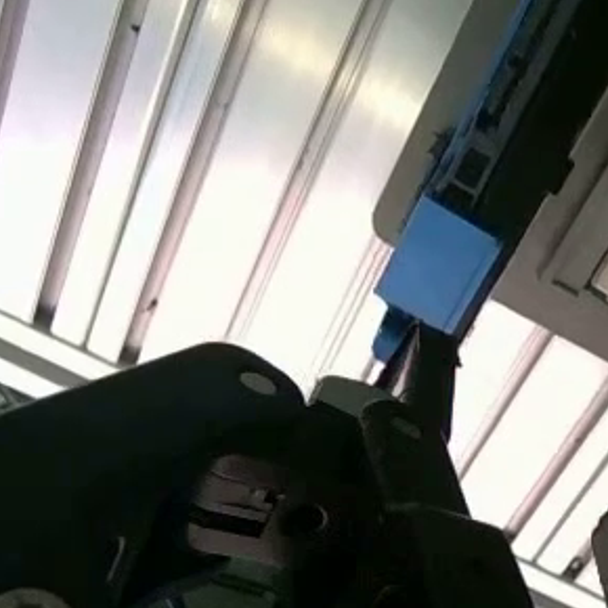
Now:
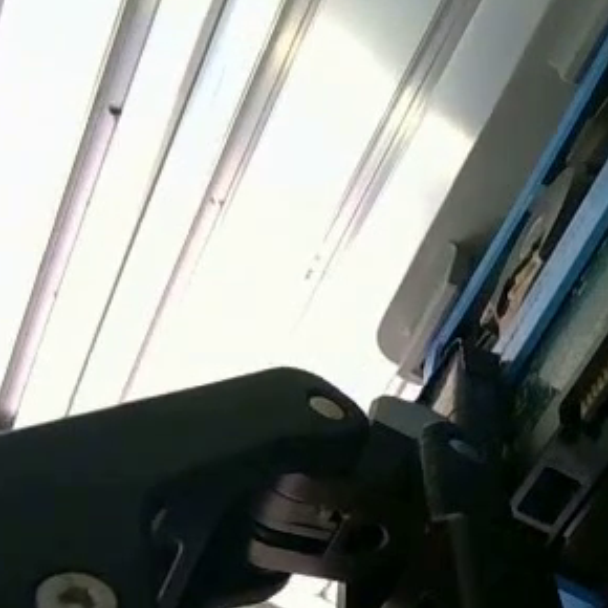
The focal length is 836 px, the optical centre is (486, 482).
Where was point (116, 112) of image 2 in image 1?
[136, 28]
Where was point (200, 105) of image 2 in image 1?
[206, 21]
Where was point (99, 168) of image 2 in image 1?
[123, 80]
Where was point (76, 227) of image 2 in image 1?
[104, 133]
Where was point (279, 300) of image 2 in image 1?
[278, 194]
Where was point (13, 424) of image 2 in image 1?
[53, 314]
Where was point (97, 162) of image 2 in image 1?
[121, 74]
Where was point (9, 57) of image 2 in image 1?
out of view
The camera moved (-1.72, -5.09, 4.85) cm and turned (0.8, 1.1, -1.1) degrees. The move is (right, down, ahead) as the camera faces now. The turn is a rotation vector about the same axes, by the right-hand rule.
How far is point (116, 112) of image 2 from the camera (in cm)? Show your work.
Same point in image 1: (136, 28)
Lens distortion: too large to triangulate
Depth ≈ 26.0 cm
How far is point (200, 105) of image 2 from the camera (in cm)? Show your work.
Same point in image 1: (206, 21)
Lens distortion: too large to triangulate
Depth ≈ 25.7 cm
